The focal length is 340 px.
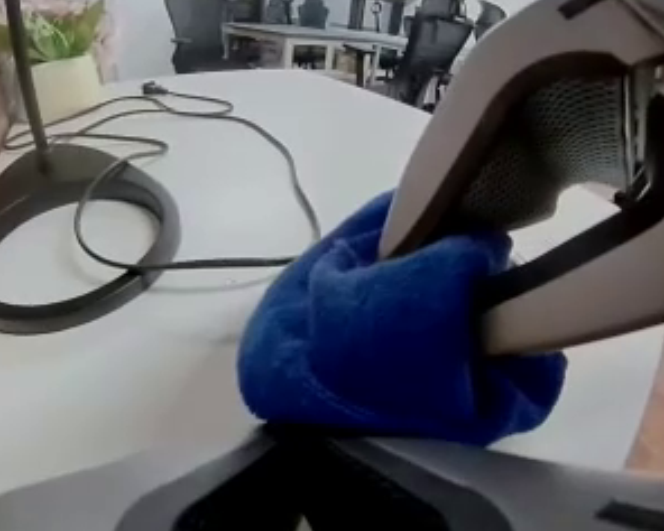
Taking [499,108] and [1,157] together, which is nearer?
[499,108]

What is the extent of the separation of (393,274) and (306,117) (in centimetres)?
39.5

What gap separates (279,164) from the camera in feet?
0.97

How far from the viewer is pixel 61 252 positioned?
0.553ft

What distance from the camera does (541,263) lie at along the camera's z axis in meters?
0.07

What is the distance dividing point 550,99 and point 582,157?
26mm

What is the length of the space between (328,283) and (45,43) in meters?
0.49

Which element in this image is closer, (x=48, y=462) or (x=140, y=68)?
(x=48, y=462)

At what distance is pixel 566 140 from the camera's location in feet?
0.31

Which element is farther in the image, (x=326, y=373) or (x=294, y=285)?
(x=294, y=285)

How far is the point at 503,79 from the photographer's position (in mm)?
84

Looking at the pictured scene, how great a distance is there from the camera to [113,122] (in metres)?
0.34

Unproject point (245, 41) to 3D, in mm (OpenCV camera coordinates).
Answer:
(-749, -2039, 2638)

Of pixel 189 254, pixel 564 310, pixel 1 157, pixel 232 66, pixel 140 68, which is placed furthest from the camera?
pixel 140 68

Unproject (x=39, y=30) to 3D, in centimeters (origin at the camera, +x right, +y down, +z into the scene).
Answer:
(-34.6, -28.4, 26.5)

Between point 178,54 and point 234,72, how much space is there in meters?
2.24

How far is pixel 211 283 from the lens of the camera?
0.566 feet

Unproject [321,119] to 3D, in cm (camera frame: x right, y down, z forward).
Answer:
(-1.1, -19.1, 42.0)

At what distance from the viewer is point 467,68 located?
9.4 centimetres

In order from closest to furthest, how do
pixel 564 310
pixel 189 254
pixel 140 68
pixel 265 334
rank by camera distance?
1. pixel 564 310
2. pixel 265 334
3. pixel 189 254
4. pixel 140 68

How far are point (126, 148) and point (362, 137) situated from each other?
0.854 ft

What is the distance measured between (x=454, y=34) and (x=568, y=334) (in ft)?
6.83

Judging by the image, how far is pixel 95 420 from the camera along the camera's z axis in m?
0.11
